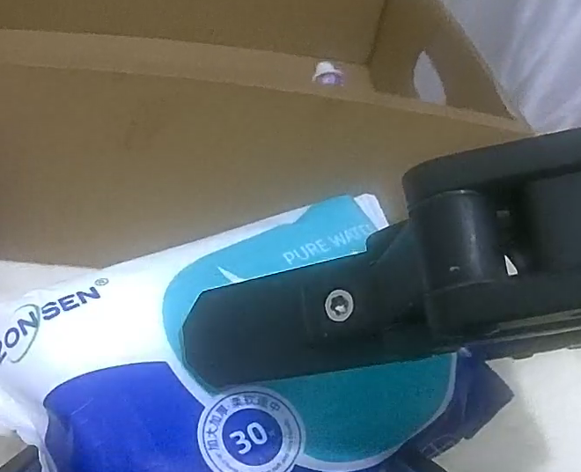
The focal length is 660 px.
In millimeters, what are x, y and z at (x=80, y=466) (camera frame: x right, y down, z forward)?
(-37, 40, 108)

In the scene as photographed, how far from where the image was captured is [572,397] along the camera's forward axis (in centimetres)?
29.2

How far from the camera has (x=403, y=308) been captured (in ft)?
0.29

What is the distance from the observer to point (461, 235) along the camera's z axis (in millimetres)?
78

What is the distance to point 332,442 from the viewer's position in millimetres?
120

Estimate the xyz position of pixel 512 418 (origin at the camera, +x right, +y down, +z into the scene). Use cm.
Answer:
(10.0, 7.7, 27.5)

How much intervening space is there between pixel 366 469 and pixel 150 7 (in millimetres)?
405

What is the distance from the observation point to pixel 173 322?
0.12 metres

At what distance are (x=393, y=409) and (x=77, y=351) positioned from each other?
62 mm

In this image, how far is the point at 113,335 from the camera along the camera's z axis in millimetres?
121

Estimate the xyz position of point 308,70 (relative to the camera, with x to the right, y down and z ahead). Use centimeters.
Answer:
(1.5, -12.0, 47.0)

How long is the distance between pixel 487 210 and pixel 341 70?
41.9 centimetres

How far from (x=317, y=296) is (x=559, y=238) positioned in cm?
3.9

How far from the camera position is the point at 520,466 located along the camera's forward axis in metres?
0.26

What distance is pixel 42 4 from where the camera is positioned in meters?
0.44

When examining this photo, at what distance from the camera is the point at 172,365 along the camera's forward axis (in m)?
0.12
